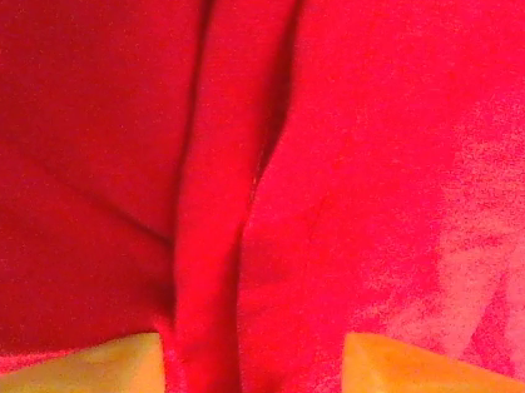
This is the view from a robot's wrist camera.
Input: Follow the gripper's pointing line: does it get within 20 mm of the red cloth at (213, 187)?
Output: nope
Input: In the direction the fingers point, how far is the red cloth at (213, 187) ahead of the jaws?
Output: around 0.012 m
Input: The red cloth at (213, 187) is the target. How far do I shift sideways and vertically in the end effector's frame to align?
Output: left by 0.007 m, up by 0.031 m
